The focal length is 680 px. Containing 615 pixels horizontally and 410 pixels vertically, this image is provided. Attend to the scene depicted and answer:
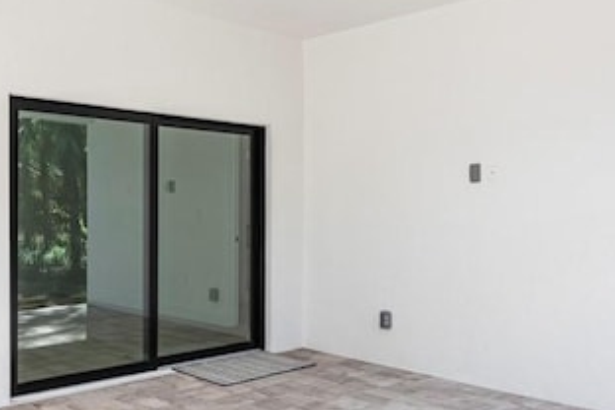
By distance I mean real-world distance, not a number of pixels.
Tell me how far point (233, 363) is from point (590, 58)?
314cm

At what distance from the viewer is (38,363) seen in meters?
4.15

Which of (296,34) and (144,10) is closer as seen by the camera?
(144,10)

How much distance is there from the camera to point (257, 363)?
5099 mm

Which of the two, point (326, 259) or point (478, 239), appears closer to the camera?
point (478, 239)

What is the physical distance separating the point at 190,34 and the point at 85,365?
8.08 ft

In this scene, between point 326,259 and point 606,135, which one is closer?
point 606,135

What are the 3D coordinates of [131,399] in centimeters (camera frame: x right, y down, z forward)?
(-110, 120, 409)

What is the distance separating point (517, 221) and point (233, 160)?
220 centimetres

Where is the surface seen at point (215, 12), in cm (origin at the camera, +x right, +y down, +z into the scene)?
(-69, -142, 493)

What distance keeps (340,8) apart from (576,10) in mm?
1516

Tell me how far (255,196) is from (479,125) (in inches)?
72.9

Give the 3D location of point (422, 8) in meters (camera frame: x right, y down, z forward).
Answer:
(0.80, -1.40, 4.96)

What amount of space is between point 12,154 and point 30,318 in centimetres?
106

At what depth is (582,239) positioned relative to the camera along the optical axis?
431 centimetres

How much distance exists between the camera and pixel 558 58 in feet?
14.4

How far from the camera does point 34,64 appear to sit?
13.0 ft

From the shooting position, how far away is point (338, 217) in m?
5.57

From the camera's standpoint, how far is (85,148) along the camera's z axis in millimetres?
4324

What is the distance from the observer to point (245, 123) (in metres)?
5.36

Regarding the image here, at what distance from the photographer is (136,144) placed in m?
4.62
